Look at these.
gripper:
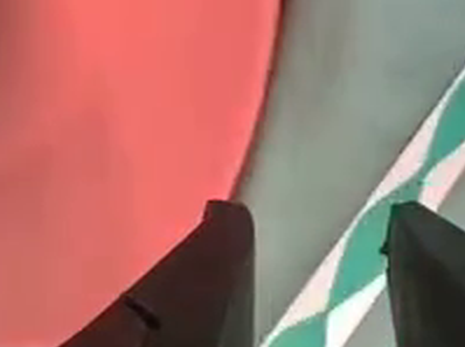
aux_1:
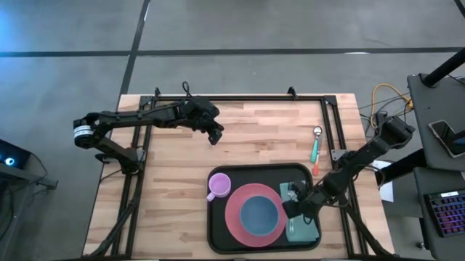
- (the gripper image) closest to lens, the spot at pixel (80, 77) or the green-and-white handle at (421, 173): The green-and-white handle at (421, 173)
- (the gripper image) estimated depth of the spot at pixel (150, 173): 15.2 centimetres
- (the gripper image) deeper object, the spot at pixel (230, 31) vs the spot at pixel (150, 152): The spot at pixel (150, 152)
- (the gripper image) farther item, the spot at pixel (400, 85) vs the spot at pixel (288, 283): The spot at pixel (288, 283)
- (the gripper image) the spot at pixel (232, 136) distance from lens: 13.4 centimetres
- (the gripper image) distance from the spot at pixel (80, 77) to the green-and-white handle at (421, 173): 7.0 centimetres
